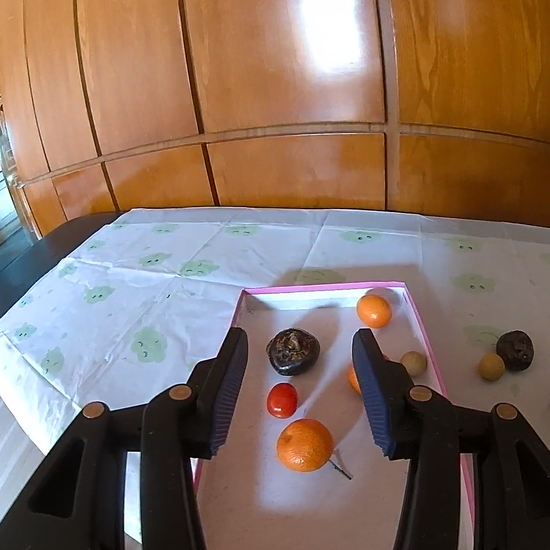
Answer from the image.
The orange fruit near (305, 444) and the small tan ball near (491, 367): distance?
18.3 cm

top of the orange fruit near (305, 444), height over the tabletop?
4.2 cm

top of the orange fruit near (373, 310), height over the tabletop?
3.4 cm

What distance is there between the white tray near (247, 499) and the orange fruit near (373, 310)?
21.0 cm

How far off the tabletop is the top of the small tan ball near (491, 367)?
1.8 cm

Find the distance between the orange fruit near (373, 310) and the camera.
29.1 cm

